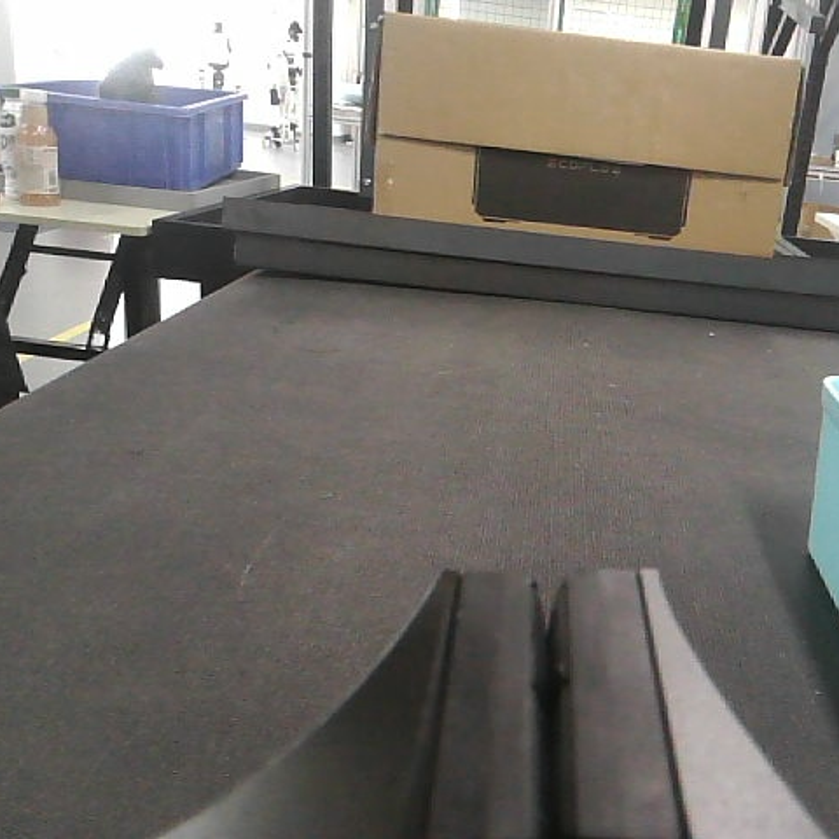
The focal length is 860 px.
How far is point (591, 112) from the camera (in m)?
0.940
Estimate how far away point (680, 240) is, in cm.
97.9
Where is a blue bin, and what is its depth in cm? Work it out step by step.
Location: (184, 140)
Edges: (125, 184), (131, 102)
Apparent span = √((131 − 125)² + (184 − 102)²) = 82 px
True span ≈ 13.6 cm
Depth = focal length × true span ÷ apparent span = 860 × 13.6 ÷ 82 = 142.6 cm
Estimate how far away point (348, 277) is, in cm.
98.0
